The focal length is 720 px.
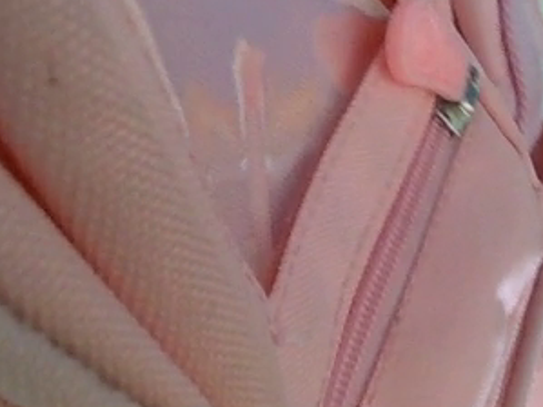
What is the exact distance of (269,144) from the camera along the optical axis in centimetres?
13.5

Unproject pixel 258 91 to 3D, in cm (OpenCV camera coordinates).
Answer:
(-0.2, -2.0, 13.4)

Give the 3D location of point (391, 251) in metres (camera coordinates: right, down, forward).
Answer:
(0.026, 0.011, 0.154)

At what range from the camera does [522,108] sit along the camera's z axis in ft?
0.64

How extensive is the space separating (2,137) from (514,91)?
0.16 m

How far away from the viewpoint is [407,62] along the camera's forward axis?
153mm

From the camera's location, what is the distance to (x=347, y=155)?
0.482 ft

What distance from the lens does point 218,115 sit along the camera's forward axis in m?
0.13

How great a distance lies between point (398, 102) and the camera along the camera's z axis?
0.513 feet

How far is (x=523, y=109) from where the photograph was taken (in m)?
0.19

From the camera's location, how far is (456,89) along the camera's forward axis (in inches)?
6.53

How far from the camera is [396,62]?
0.15 metres

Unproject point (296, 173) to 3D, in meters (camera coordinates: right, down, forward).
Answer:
(0.005, -0.006, 0.140)
